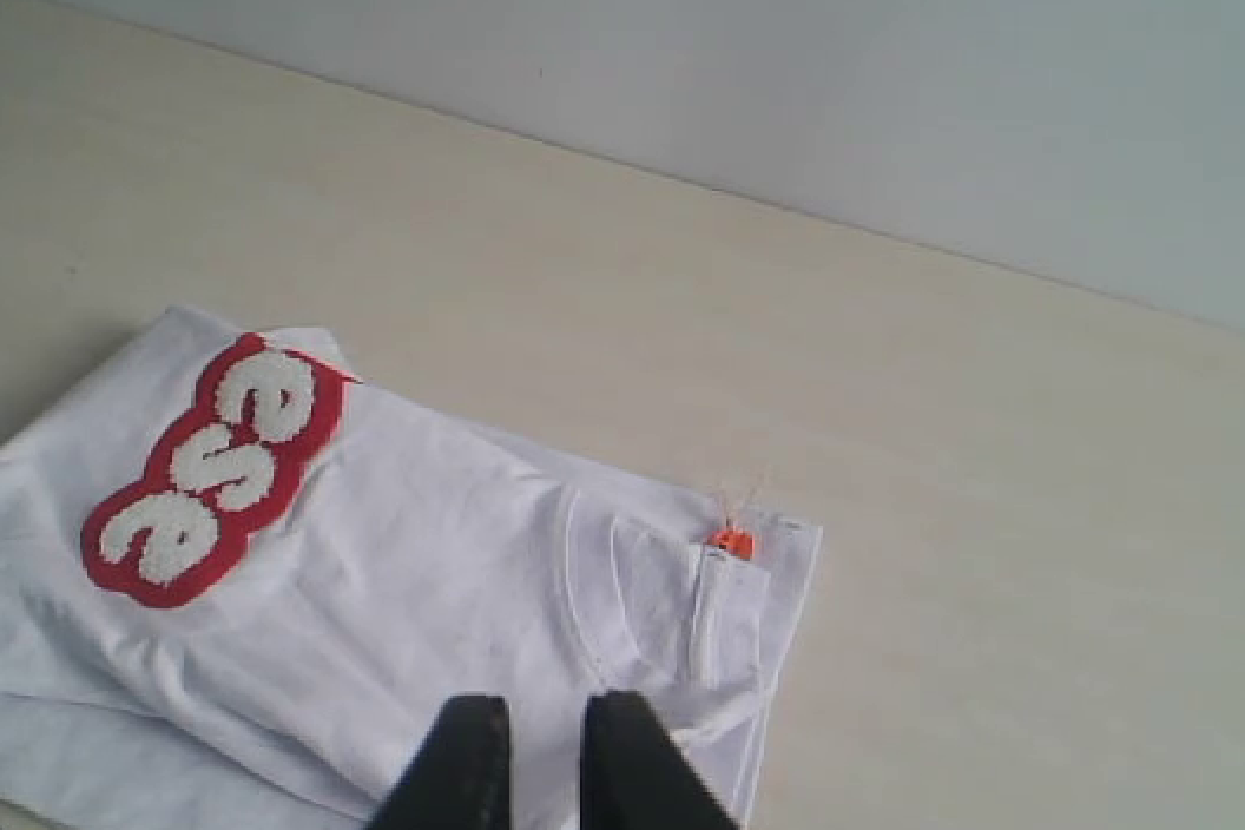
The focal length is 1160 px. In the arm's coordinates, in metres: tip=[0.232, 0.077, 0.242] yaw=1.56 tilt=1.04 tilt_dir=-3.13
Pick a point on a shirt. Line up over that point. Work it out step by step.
Shirt: at (423, 574)
Where the gripper would land: below the picture
Error right in the picture ≈ -0.048 m
Error up in the picture ≈ 0.198 m
Picture right, in the arm's axes = (cos(yaw), sin(yaw)) = (cos(1.56), sin(1.56)) = (0.011, 1.000)
Picture up, in the arm's axes = (-sin(yaw), cos(yaw)) = (-1.000, 0.011)
Move = error right · picture right + error up · picture up = -0.048 · (0.011, 1.000) + 0.198 · (-1.000, 0.011) = (-0.199, -0.046) m
Goal = tip + move = (0.232, 0.077) + (-0.199, -0.046) = (0.033, 0.031) m
Length of the move = √((-0.199)² + (-0.046)²) = 0.204 m
Lined up before the move (within 0.02 m)? 0.204 ≥ 0.02, so no
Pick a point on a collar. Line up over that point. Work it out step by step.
Collar: at (651, 597)
Where the gripper would land: below the picture
Error right in the picture ≈ 0.039 m
Error up in the picture ≈ 0.187 m
Picture right, in the arm's axes = (cos(yaw), sin(yaw)) = (cos(1.56), sin(1.56)) = (0.011, 1.000)
Picture up, in the arm's axes = (-sin(yaw), cos(yaw)) = (-1.000, 0.011)
Move = error right · picture right + error up · picture up = 0.039 · (0.011, 1.000) + 0.187 · (-1.000, 0.011) = (-0.187, 0.041) m
Goal = tip + move = (0.232, 0.077) + (-0.187, 0.041) = (0.045, 0.118) m
Length of the move = √((-0.187)² + 0.041²) = 0.191 m
Lined up before the move (within 0.02 m)? 0.191 ≥ 0.02, so no
